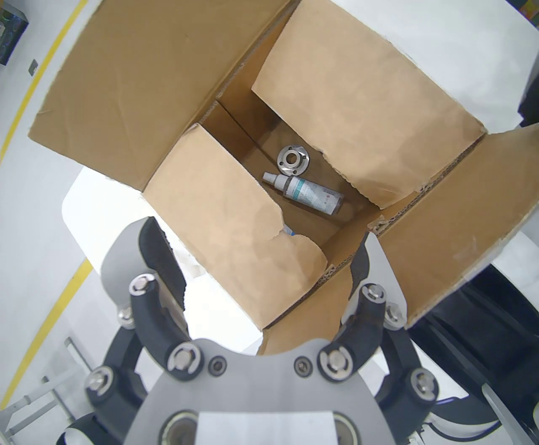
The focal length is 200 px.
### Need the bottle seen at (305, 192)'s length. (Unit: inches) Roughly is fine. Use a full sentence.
End to end, the bottle seen at (305, 192) spans about 6in.

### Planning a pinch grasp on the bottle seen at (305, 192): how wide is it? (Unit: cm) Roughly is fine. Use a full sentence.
The width across the bottle seen at (305, 192) works out to 4cm.

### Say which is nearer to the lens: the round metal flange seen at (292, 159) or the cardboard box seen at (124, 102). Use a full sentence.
Between the round metal flange seen at (292, 159) and the cardboard box seen at (124, 102), the one that comes first in depth is the cardboard box.

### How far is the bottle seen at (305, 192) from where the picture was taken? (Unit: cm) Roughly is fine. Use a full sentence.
Looking through the camera, the bottle seen at (305, 192) is about 33cm away.

